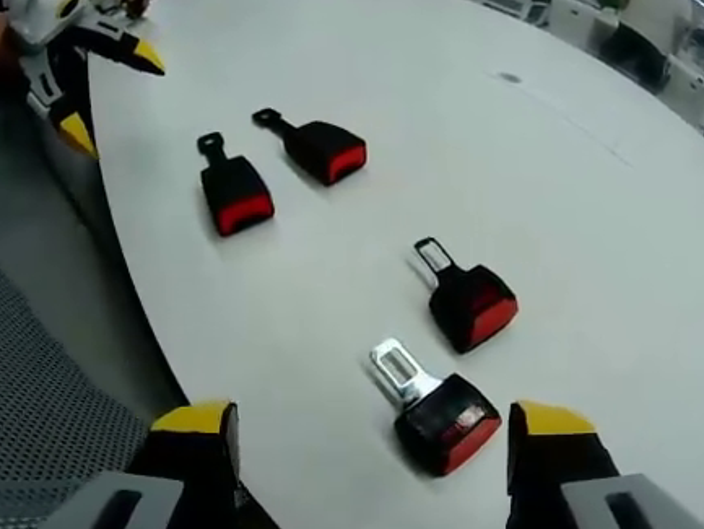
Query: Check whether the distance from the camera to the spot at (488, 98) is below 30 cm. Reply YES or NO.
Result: NO
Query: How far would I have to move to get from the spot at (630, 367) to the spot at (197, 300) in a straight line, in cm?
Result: 36.6 cm
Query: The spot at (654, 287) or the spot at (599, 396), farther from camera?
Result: the spot at (654, 287)
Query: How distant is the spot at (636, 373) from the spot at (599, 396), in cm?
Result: 5.9 cm
